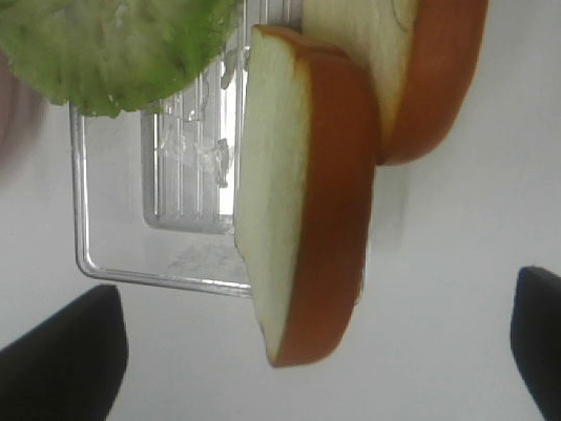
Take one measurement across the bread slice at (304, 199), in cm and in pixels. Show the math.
True size ≈ 10.1 cm
Endpoints: (289, 365), (319, 43)
Apparent size = √((319 − 289)² + (365 − 43)²) = 323 px
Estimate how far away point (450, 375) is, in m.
0.285
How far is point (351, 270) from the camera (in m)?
0.150
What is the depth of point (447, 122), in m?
0.137
